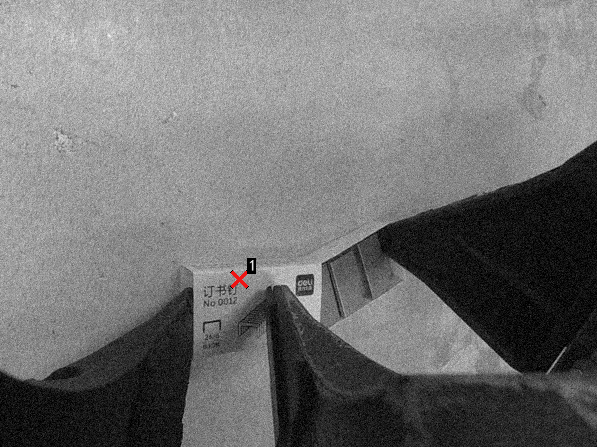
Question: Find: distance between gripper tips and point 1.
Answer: 0.008 meters

